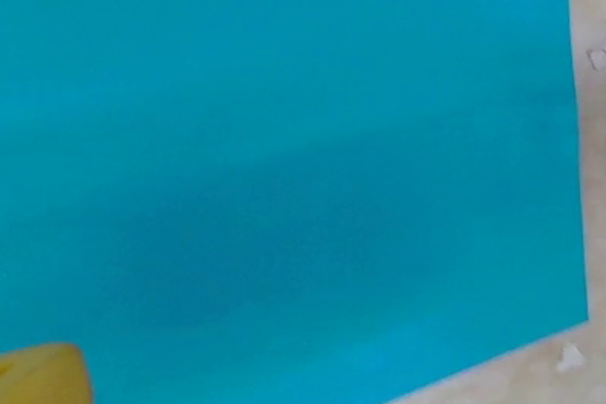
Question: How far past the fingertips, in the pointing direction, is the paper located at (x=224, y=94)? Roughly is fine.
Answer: 8 centimetres

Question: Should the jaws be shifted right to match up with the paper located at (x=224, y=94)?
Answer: no

